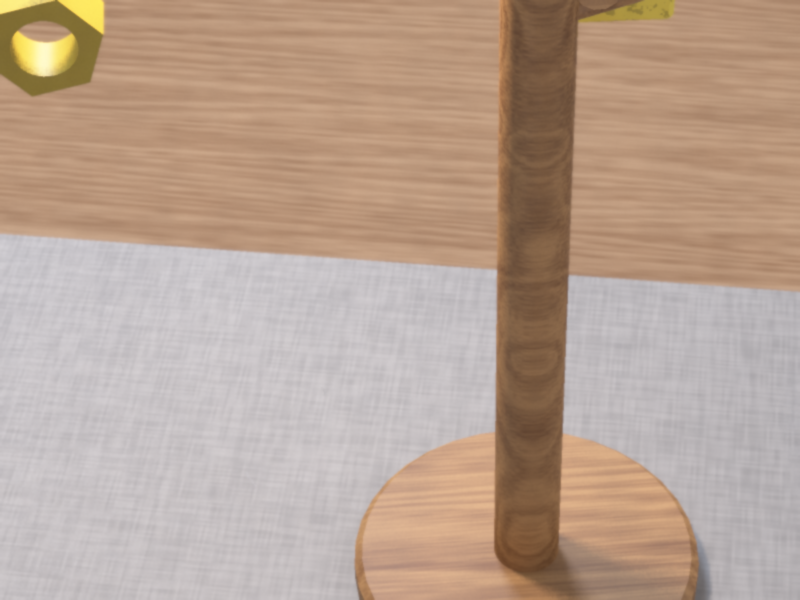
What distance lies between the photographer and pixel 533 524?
0.891 metres

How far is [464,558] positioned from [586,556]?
4.6cm

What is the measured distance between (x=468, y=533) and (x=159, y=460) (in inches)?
5.34

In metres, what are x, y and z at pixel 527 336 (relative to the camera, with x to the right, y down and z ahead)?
(0.044, 0.013, 0.826)

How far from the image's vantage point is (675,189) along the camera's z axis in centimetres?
232.0

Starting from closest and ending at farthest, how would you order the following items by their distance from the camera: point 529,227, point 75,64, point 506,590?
1. point 75,64
2. point 529,227
3. point 506,590

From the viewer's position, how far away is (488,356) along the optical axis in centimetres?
101.5

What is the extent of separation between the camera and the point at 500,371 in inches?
33.32

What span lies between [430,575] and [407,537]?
21 mm

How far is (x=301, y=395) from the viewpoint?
1.001 metres

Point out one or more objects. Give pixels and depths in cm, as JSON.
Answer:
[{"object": "nut", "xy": [53, 58], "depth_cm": 73.7}]

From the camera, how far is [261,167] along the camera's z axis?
2.357 metres

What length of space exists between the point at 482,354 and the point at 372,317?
0.172ft

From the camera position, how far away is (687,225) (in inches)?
89.82

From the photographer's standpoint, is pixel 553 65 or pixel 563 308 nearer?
pixel 553 65

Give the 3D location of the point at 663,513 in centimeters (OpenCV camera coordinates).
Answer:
(10.2, 8.2, 92.9)

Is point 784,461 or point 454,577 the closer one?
point 454,577

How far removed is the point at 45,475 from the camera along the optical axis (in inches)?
38.18
